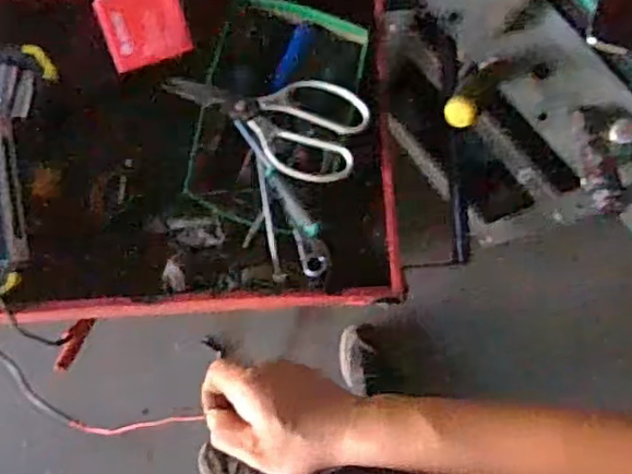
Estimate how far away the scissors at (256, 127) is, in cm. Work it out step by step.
Opposite edges: (166, 91), (357, 95)
True size across the view ≈ 19.3 cm
Size in the image = sqrt((357 - 166)^2 + (95 - 91)^2) = 191 px
Focal length ≈ 670 px
Depth = focal length * true size / size in the image = 670 * 19.3 / 191 = 67.7 cm
